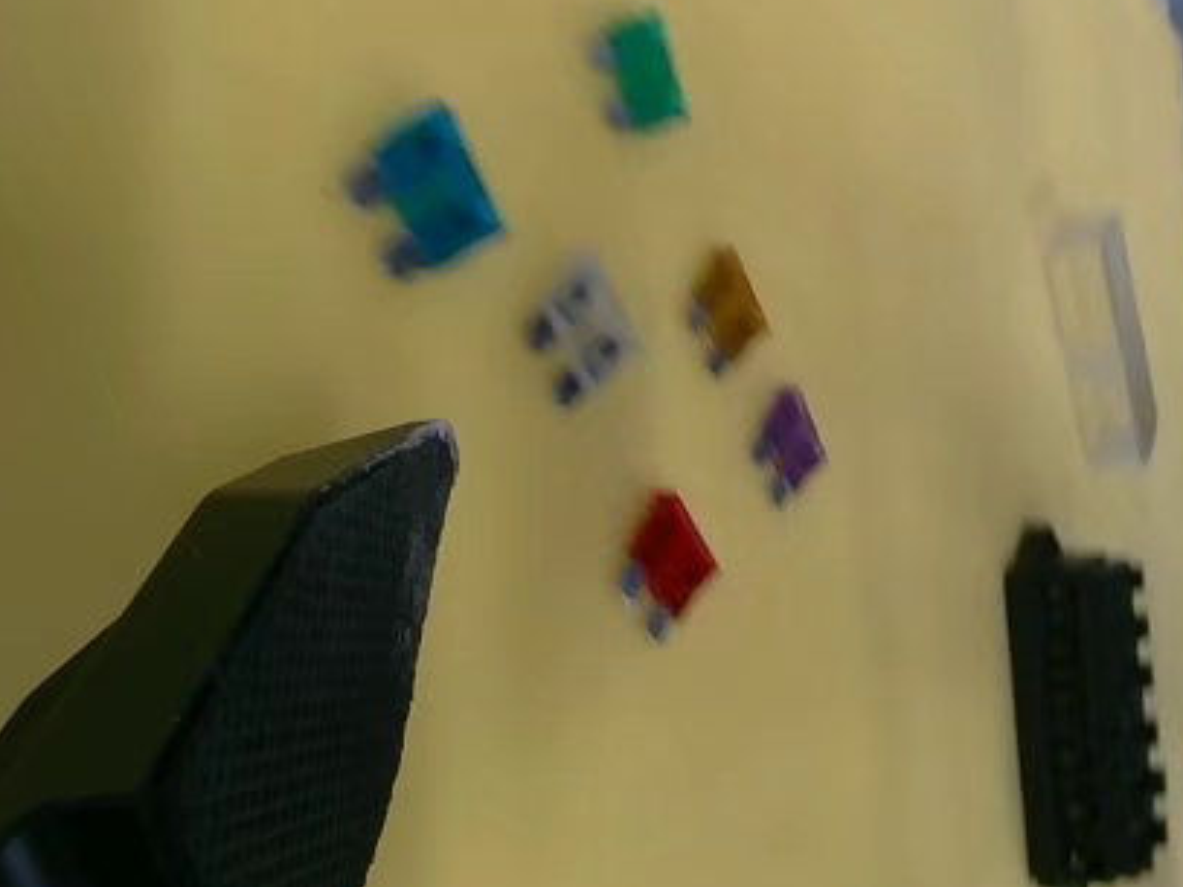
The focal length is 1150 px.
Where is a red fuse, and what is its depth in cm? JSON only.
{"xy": [669, 559], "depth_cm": 18.4}
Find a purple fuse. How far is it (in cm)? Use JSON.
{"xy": [786, 443], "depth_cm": 22.3}
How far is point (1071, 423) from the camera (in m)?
0.42
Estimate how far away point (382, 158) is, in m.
0.14
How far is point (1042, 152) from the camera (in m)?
0.42
